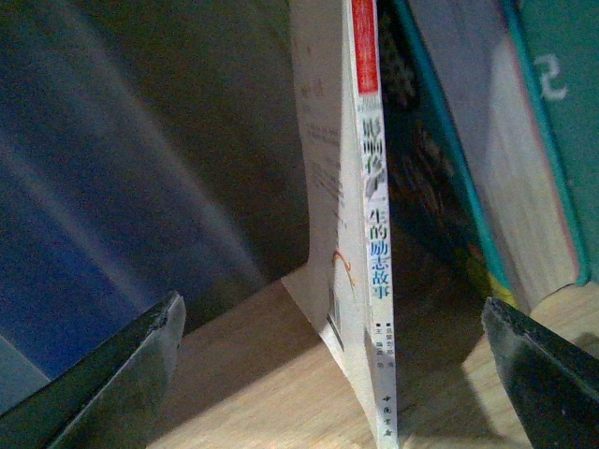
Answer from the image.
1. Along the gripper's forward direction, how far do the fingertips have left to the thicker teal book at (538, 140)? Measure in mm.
74 millimeters
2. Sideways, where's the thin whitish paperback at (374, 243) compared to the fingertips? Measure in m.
0.016 meters right
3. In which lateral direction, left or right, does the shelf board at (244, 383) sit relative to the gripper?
left
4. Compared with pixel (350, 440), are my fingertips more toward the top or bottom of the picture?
top
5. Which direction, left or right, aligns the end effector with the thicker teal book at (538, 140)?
right
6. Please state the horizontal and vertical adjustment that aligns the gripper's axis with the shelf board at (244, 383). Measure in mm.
48 millimeters left, 160 millimeters down
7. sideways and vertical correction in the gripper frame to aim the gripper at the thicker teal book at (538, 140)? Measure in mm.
91 millimeters right, 24 millimeters up
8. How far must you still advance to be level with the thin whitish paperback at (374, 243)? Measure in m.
0.026 meters
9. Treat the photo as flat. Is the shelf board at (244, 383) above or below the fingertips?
below
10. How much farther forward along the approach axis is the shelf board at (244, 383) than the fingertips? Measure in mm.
98 millimeters
